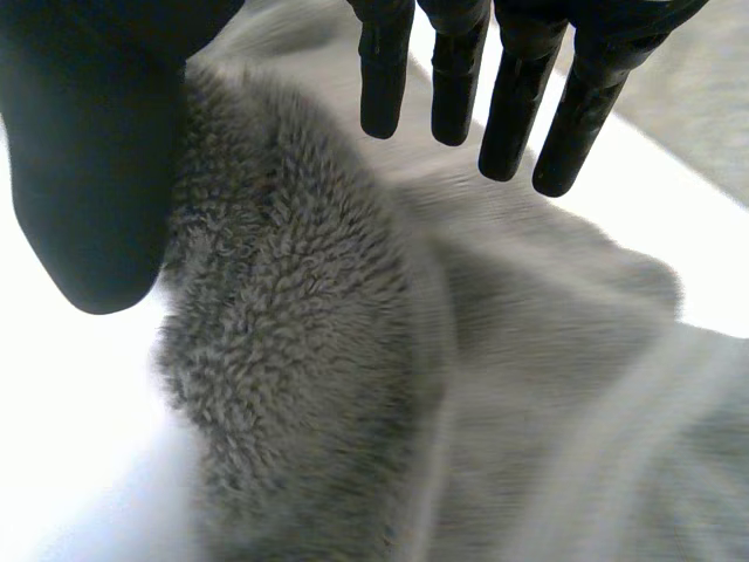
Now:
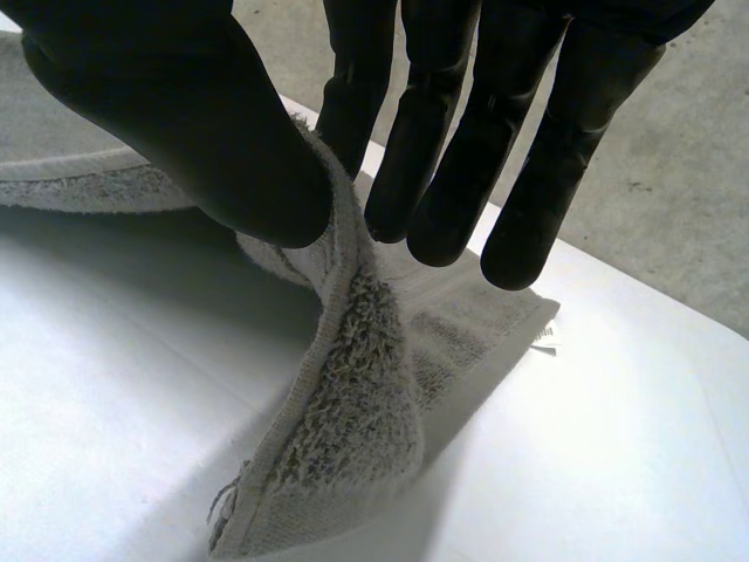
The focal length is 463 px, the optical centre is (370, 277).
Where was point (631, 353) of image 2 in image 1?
out of view
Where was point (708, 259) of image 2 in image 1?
out of view
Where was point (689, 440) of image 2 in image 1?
out of view
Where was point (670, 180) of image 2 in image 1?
out of view
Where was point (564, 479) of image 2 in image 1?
out of view
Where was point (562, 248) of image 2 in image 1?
out of view
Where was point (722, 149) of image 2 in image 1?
out of view
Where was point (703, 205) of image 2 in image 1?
out of view
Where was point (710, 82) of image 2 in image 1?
out of view
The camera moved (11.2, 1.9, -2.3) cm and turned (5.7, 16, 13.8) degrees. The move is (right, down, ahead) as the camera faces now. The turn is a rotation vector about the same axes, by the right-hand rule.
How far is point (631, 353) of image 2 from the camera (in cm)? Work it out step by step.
Match in image 1: out of view, so can't triangulate
Depth ~ 42.2 cm
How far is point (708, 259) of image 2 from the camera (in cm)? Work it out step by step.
Match in image 1: out of view, so can't triangulate
Depth ~ 59.1 cm
